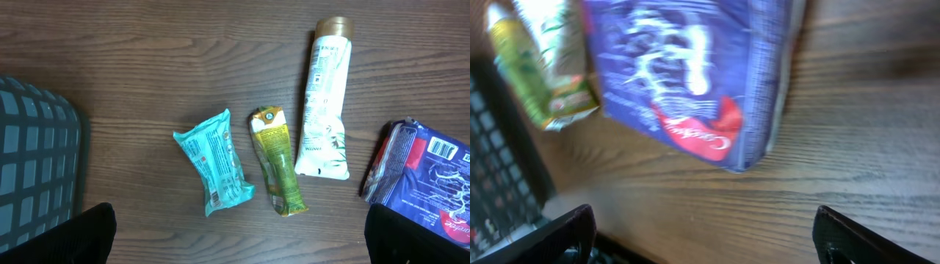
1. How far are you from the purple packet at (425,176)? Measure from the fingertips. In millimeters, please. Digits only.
294
